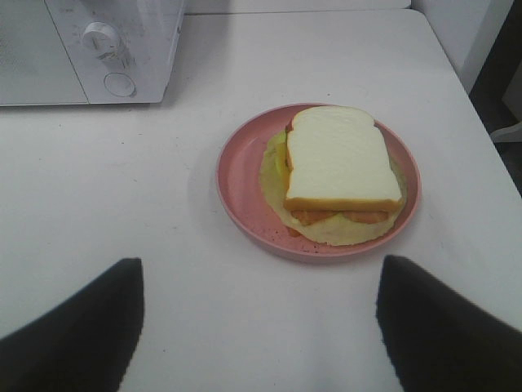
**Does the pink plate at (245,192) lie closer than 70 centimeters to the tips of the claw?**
Yes.

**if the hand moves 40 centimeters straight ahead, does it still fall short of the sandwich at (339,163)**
No.

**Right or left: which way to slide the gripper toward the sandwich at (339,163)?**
Right.

